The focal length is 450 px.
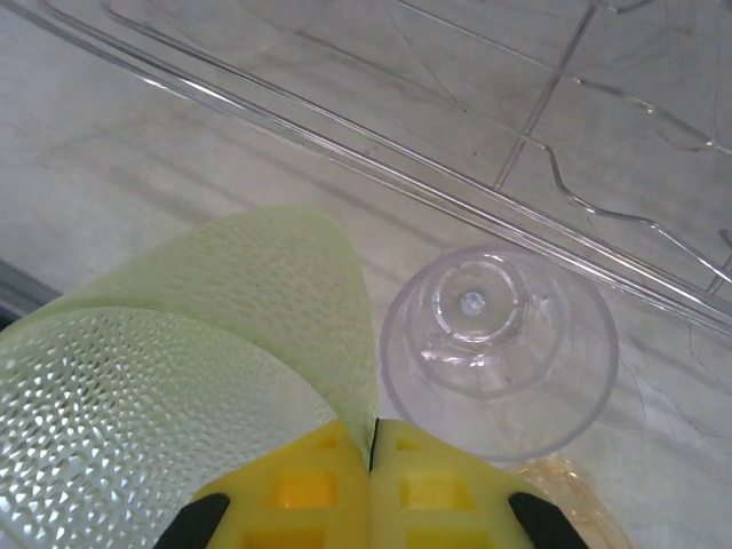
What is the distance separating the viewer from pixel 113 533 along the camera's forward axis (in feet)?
0.382

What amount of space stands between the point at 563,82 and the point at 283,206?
0.516ft

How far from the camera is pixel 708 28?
20.6 centimetres

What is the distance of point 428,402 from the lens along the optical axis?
263 millimetres

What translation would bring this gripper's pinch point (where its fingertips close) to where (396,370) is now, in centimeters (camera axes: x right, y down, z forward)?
(1.9, 1.9, 16.8)

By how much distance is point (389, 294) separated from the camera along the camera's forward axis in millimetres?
254

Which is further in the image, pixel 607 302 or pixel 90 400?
pixel 607 302

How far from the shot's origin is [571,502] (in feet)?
0.842

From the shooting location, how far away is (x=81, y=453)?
0.385ft

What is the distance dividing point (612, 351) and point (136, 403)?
0.754 ft

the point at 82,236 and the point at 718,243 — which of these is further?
the point at 82,236

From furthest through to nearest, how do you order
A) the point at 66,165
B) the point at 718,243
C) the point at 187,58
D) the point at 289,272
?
the point at 66,165, the point at 187,58, the point at 718,243, the point at 289,272

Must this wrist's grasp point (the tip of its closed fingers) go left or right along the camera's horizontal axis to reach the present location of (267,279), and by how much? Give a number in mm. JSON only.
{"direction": "left", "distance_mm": 21}

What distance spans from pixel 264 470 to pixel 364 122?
0.669 feet

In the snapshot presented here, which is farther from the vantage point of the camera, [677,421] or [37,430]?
[677,421]

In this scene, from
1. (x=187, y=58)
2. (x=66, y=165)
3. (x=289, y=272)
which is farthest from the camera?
(x=66, y=165)

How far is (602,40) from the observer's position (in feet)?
0.701

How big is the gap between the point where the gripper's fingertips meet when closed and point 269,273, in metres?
0.041

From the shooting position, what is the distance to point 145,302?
0.074m

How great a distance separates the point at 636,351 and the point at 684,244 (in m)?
0.061

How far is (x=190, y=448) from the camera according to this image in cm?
13.1

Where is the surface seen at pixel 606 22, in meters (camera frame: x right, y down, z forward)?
(0.117, -0.121, 0.212)

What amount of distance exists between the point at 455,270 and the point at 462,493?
18.5 centimetres

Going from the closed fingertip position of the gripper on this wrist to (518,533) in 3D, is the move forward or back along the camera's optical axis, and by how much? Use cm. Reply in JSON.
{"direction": "back", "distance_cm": 3.9}

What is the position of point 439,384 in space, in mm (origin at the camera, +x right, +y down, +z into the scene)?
(46, 63, 260)

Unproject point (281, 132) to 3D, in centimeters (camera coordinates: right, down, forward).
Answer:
(-4.3, -7.9, 24.7)

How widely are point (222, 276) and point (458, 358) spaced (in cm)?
19.2
